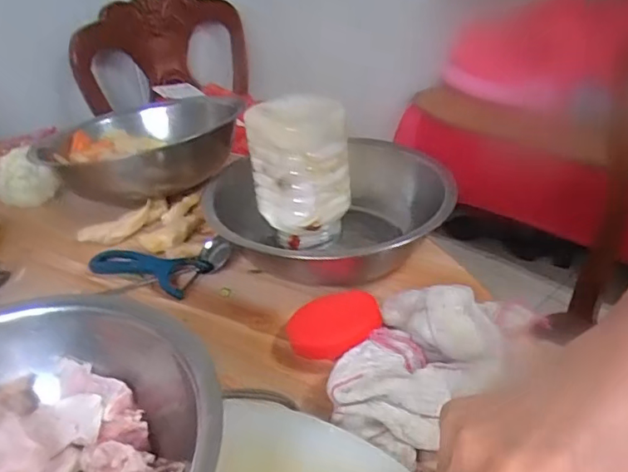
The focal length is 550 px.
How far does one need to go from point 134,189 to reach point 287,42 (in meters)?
0.665

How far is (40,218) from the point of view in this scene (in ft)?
2.443

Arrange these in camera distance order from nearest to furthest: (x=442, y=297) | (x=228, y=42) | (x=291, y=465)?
(x=291, y=465), (x=442, y=297), (x=228, y=42)

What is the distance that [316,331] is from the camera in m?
0.485

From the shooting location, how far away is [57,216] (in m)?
0.758

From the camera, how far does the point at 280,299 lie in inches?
22.83

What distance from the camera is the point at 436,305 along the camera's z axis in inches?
18.29

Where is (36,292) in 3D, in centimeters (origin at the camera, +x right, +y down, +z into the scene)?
(-31.1, 6.3, 61.9)

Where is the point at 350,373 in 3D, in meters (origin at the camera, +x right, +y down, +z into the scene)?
(0.030, 0.110, 0.443)

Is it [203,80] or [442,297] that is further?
[203,80]

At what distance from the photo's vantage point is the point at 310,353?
476 millimetres

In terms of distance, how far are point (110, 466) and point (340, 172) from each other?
37.9 centimetres

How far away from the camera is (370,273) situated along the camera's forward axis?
59.4 cm

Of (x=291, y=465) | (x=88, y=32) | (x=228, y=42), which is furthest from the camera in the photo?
(x=228, y=42)

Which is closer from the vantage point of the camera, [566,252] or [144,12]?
[144,12]

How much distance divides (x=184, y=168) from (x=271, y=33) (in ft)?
1.998

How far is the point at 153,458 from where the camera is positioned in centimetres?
36.4

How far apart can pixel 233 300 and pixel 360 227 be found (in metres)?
0.193

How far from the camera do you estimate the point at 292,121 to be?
571 mm

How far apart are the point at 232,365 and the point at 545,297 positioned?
135.1 centimetres

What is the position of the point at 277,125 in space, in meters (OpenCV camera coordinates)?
(-0.038, -0.115, 0.575)

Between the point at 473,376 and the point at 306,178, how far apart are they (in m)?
0.270
